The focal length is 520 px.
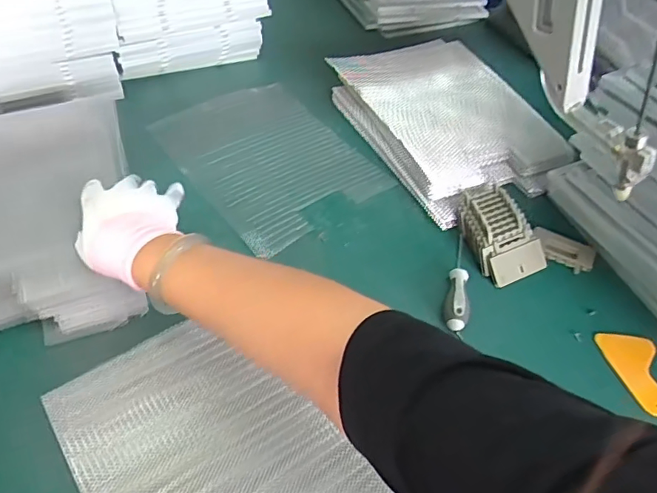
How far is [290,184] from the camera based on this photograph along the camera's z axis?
0.762 metres

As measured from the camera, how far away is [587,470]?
23.0cm

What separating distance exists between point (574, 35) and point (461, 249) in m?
0.428

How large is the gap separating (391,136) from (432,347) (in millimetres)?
529

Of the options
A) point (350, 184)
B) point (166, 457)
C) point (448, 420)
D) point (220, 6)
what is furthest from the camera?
point (220, 6)

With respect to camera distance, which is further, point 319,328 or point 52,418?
point 52,418

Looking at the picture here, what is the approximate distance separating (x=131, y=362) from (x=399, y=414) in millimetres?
368

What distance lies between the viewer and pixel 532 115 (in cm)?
76.2

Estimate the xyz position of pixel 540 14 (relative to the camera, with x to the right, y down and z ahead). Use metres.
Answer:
(0.130, -0.142, 0.318)

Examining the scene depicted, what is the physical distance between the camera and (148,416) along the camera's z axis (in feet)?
1.731

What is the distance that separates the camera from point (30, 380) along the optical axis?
1.763 feet

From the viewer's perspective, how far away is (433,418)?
0.283m

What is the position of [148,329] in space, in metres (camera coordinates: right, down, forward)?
(-0.203, 0.094, 0.585)

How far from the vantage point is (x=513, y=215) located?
2.263 feet

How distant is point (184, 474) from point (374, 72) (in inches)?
26.43

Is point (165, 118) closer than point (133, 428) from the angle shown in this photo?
No

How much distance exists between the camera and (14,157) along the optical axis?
660mm

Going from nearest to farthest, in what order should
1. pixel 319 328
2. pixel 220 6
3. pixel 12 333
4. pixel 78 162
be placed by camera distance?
pixel 319 328, pixel 12 333, pixel 78 162, pixel 220 6

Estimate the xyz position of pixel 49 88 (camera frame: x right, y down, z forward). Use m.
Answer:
(-0.429, -0.243, 0.799)

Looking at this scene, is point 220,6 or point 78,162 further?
point 220,6

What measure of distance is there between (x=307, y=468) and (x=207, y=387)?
13.2 centimetres

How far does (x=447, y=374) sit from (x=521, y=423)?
0.152ft

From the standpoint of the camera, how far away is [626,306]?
26.63 inches
